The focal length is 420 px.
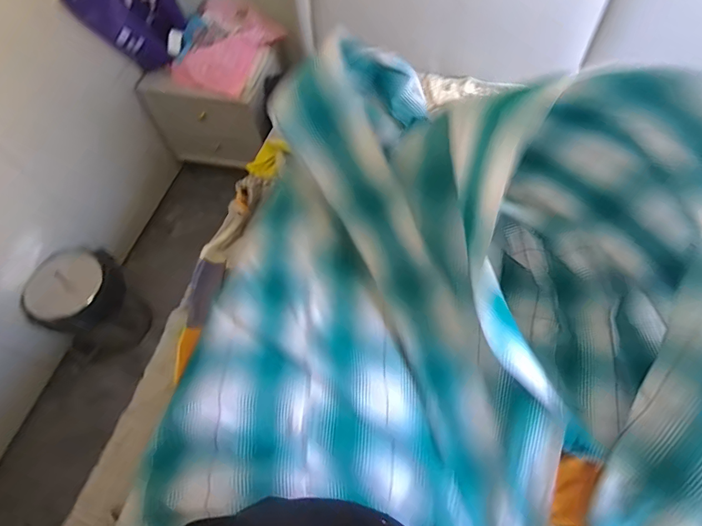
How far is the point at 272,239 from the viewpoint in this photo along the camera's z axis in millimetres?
946

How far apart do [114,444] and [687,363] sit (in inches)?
43.12

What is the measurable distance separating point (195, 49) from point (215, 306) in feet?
3.200

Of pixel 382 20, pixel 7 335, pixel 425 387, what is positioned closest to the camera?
pixel 425 387

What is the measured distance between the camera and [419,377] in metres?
0.837

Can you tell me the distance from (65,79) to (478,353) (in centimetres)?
131.1

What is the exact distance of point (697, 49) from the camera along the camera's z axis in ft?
3.532

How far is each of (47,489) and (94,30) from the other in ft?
4.212

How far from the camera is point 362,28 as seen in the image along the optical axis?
52.53 inches

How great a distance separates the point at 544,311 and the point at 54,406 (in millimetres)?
1443

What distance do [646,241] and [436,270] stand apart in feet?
1.399

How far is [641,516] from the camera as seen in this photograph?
0.675 metres

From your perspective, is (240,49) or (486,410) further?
(240,49)

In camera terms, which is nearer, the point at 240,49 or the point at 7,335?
the point at 7,335

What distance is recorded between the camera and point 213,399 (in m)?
0.825

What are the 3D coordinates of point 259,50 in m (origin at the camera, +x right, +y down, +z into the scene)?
(-0.304, -0.717, 1.459)

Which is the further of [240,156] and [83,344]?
[240,156]

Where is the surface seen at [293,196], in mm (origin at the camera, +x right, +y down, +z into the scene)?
(-125, -147, 955)

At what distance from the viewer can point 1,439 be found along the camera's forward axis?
4.137ft

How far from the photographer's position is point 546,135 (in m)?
0.788

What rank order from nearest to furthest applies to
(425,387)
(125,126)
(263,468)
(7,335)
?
(263,468), (425,387), (7,335), (125,126)

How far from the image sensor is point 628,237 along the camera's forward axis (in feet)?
2.740

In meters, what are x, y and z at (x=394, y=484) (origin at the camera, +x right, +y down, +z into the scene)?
(0.078, 0.392, 0.748)
